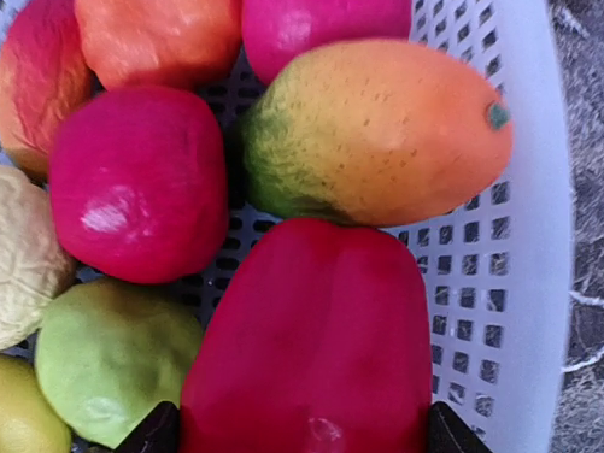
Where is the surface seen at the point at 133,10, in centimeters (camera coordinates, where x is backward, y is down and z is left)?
(-13.9, -8.6, 6.7)

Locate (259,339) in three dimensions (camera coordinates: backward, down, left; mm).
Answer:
(-89, 25, 9)

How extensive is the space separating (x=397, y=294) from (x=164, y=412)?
0.063 metres

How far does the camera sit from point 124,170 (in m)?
0.120

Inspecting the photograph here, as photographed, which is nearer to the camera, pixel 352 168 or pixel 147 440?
pixel 147 440

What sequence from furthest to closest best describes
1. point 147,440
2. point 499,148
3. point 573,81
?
point 573,81, point 499,148, point 147,440

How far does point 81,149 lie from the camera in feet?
0.397

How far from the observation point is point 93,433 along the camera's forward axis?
4.85 inches

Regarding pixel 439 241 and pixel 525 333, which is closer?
pixel 525 333

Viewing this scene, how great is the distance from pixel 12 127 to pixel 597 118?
1.081 ft

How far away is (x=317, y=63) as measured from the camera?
10.4 centimetres

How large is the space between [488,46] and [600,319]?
18.5 cm

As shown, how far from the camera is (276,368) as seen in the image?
3.33 inches

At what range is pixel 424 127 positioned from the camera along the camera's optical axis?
9.1 centimetres

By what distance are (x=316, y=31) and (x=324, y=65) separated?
0.144 feet

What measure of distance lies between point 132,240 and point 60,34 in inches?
4.50

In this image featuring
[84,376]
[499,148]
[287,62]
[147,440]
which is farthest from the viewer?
[287,62]

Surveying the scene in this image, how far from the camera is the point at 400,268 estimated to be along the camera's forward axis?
10.6 centimetres

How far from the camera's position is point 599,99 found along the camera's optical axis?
0.215 meters

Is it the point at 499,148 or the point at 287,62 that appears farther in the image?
the point at 287,62

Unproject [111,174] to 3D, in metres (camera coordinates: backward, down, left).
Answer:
(-0.120, -0.016, 0.060)

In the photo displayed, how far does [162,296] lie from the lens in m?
0.150

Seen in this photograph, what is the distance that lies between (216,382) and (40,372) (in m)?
0.089
